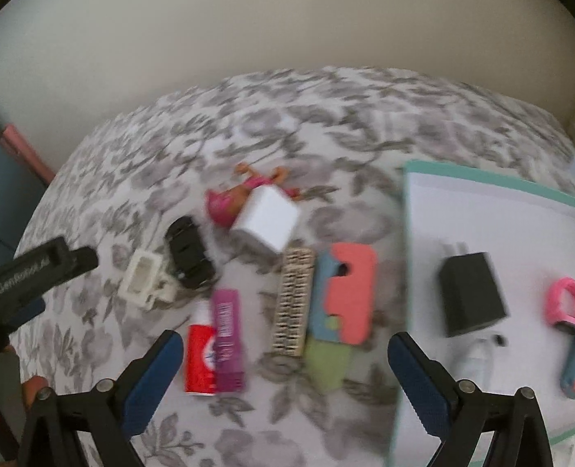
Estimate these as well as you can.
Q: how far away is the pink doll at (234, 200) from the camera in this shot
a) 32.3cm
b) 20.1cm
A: b) 20.1cm
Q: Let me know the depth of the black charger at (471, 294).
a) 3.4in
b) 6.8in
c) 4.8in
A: c) 4.8in
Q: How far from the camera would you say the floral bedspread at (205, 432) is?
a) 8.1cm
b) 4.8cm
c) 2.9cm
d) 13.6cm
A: d) 13.6cm
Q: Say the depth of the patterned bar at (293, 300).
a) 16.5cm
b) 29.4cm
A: a) 16.5cm
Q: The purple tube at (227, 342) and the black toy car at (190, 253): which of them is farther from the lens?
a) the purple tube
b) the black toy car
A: b) the black toy car
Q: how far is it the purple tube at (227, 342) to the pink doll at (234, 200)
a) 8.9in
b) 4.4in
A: b) 4.4in
